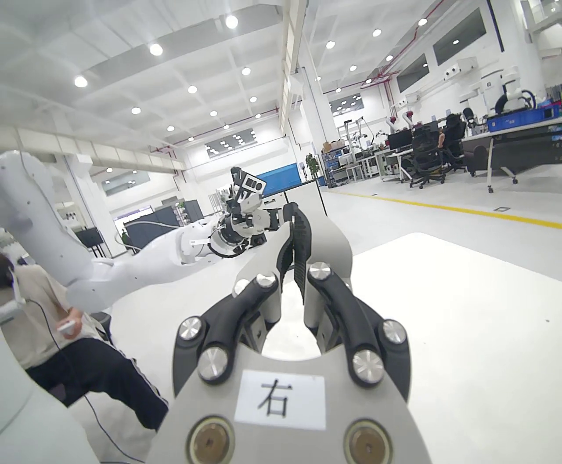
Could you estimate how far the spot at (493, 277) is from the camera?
0.36 m
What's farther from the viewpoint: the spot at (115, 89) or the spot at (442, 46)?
the spot at (442, 46)
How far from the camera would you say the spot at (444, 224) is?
2.18 m
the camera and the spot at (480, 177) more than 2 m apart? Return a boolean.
true
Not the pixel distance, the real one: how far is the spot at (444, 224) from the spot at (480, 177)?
1.85 m
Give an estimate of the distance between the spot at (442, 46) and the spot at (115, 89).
7.48 m
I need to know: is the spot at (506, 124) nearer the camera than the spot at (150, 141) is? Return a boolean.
true
